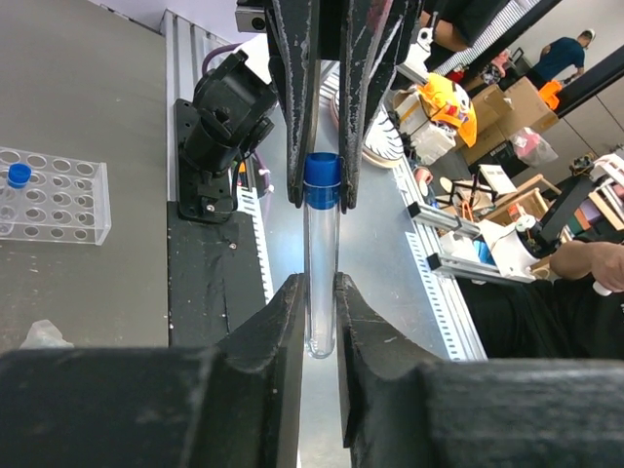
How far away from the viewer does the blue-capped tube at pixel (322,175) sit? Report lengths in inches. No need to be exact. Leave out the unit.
5

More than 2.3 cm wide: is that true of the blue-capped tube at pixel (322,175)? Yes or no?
No

